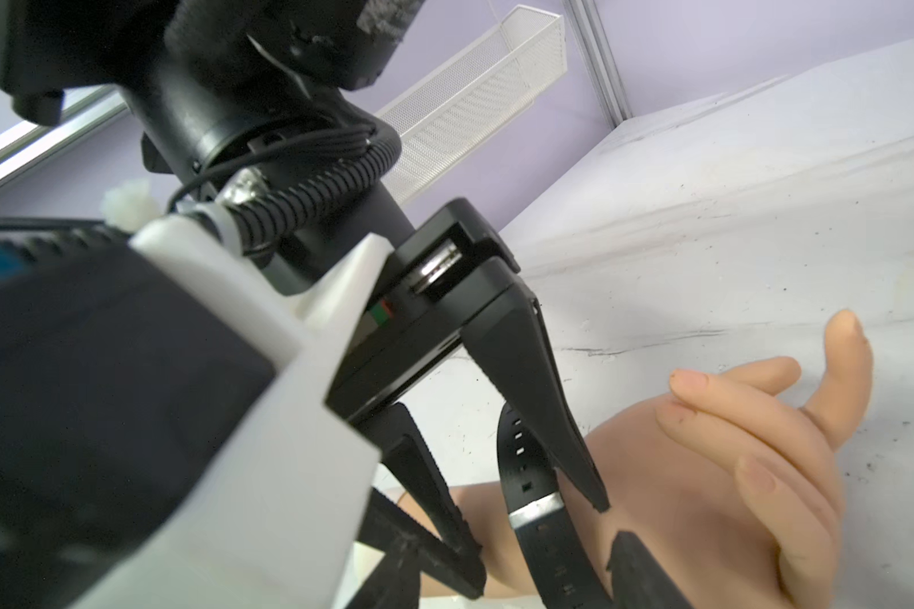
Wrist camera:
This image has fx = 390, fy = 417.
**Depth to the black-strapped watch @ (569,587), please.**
134 mm.

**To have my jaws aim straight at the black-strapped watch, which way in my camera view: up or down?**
Down.

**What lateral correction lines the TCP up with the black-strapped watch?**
Right 19 mm.

